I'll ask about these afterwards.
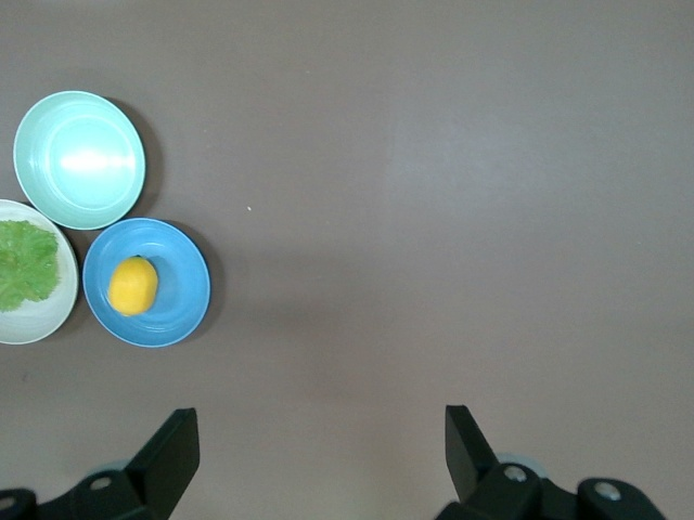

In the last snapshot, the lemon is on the left.
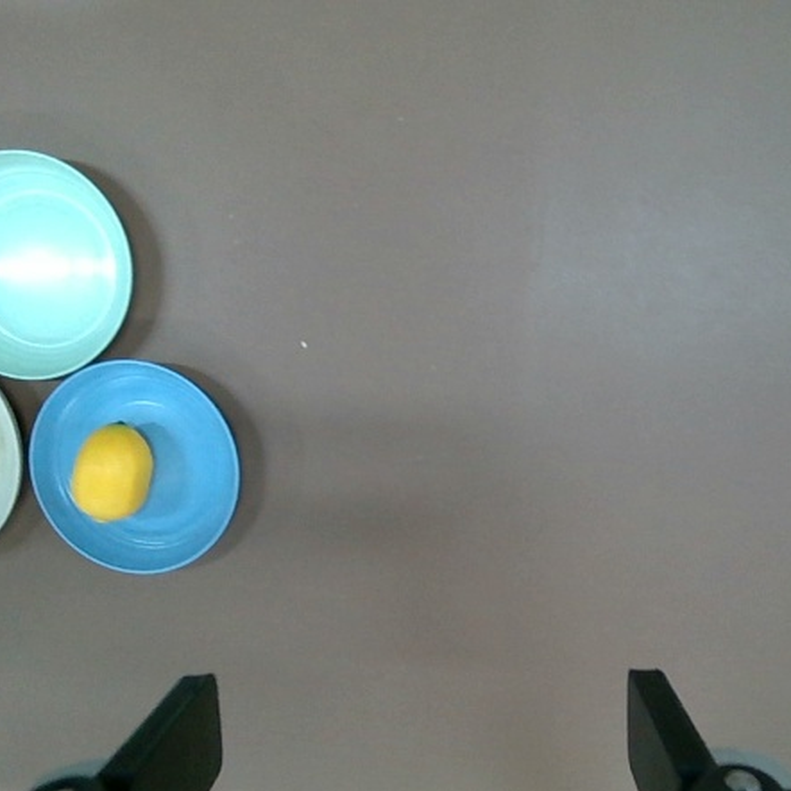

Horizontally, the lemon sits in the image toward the left.
